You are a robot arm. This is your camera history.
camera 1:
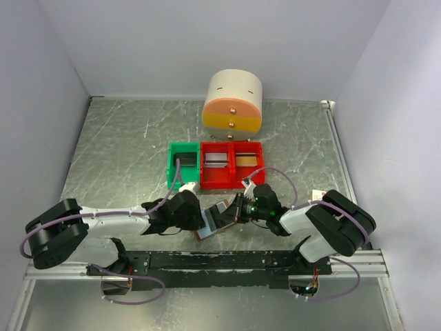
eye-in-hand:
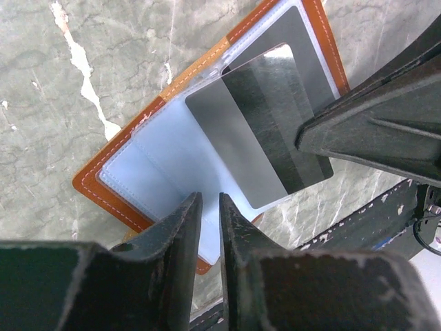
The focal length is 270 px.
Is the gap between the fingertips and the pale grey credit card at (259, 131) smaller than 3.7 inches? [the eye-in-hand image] yes
